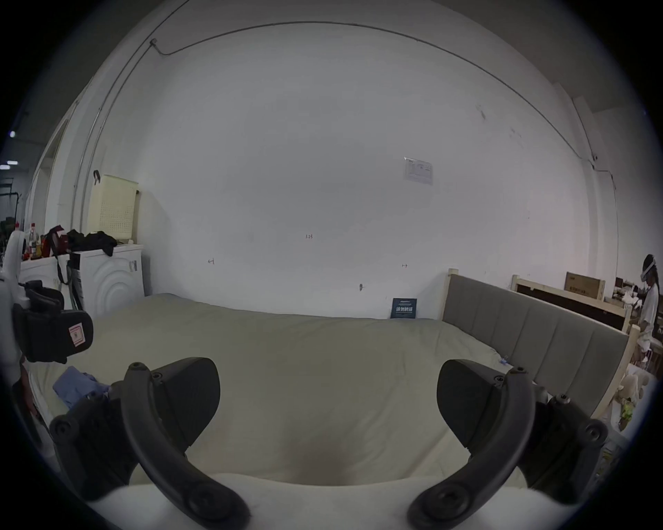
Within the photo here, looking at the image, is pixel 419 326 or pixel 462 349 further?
pixel 419 326

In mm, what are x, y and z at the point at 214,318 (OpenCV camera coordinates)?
(-607, 274, 880)

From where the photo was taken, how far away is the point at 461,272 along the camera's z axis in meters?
1.217

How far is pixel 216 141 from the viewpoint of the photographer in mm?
1026

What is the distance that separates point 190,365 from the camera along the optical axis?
0.060 metres

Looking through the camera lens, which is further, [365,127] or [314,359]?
[365,127]

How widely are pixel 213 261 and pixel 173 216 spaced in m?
0.483

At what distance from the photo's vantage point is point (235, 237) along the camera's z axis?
1.116 metres

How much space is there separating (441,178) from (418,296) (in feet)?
2.728

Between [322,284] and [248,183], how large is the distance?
779 mm

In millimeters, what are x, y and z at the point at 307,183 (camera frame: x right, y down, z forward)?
(-144, -491, 1103)

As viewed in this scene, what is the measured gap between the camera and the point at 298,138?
1061mm

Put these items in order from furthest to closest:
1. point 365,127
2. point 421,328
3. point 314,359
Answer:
point 365,127, point 421,328, point 314,359

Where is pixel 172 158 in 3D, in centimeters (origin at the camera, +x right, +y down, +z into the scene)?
(-119.9, -80.6, 101.3)

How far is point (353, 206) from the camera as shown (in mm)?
1133

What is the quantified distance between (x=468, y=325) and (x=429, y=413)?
66.4 cm

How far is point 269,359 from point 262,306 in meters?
0.579

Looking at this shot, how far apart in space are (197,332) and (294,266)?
2.140ft

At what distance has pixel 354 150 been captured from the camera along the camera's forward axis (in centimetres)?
108.9

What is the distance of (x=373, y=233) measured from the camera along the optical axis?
3.798 ft

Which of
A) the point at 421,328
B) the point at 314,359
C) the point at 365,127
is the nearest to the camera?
the point at 314,359

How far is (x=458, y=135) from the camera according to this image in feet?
3.583
